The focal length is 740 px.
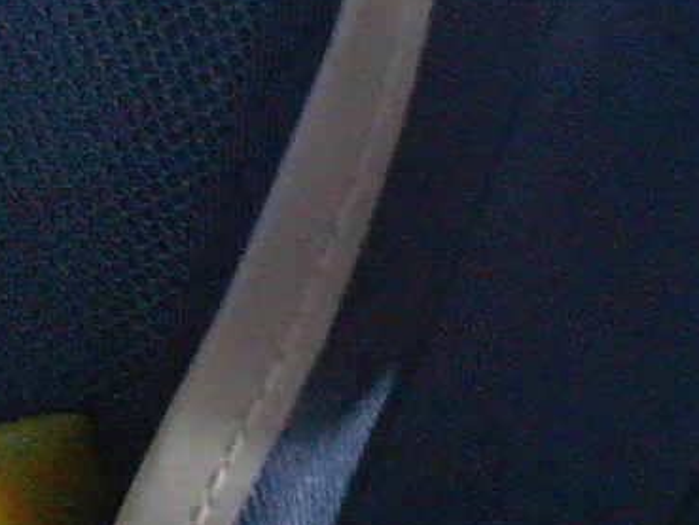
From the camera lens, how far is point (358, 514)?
8.8 centimetres

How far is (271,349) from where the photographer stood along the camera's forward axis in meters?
0.078

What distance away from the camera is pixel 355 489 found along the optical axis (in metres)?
0.087

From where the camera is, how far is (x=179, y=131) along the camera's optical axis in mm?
83

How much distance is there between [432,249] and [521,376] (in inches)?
0.73

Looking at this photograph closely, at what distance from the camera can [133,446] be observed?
0.288ft

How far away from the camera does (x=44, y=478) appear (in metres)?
0.087

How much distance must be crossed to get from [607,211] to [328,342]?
0.036 meters

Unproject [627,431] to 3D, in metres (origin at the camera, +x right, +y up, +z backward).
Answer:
(0.033, -0.020, -0.087)

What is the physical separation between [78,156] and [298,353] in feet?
0.109

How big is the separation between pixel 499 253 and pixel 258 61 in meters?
0.035

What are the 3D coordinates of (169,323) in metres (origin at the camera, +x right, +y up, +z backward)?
(-0.020, -0.007, -0.085)

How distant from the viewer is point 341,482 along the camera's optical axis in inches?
3.41

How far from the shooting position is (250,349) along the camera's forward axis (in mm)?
78

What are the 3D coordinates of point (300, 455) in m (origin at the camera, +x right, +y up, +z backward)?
(-0.005, -0.021, -0.084)

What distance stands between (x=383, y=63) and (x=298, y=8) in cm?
1.2

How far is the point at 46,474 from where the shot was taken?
8.8 centimetres

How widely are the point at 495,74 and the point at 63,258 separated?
5.3 centimetres
